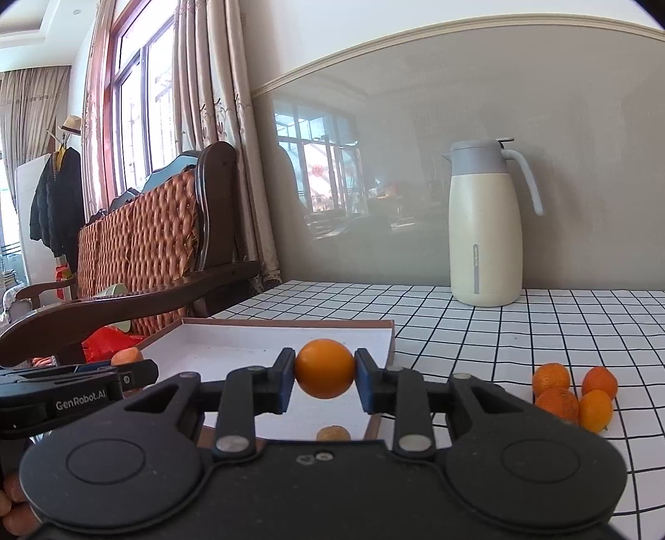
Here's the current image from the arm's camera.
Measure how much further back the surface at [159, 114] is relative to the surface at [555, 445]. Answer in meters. 1.232 m
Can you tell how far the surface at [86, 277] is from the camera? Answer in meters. 1.394 m
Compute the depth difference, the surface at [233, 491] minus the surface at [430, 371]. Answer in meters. -0.279 m
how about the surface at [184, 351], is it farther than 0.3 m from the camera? yes
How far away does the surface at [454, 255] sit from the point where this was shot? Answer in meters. 0.487 m
